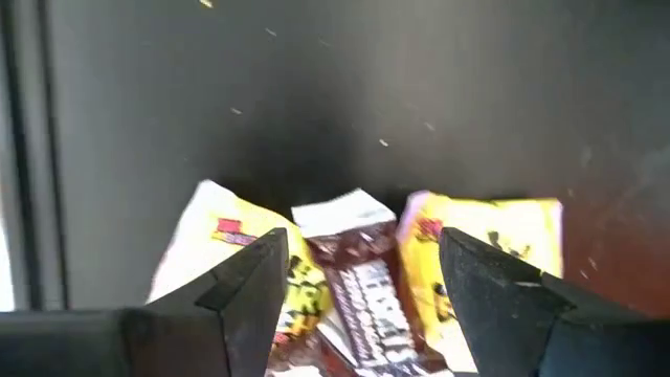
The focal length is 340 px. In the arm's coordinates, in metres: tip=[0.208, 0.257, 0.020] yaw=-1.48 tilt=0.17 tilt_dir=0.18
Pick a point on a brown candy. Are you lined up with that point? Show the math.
Brown candy: pixel (369, 288)
Where the gripper would land: (364, 234)
Offset right in the image ~ 0.001 m
Offset up in the image ~ -0.018 m
Image right, in the arm's axes = (cos(yaw), sin(yaw)) = (cos(-1.48), sin(-1.48)) = (0.091, -0.996)
Image up, in the arm's axes = (-sin(yaw), cos(yaw)) = (0.996, 0.091)
Move = offset right * image right + offset up * image up = 0.001 * (0.091, -0.996) + (-0.018) * (0.996, 0.091) = (-0.018, -0.003) m
New position = tip + move = (0.208, 0.257) + (-0.018, -0.003) = (0.190, 0.254) m
Distance to move = sqrt((-0.018)**2 + (-0.003)**2) = 0.018 m
Lined up (within 0.02 m)? 0.018 < 0.02, so yes
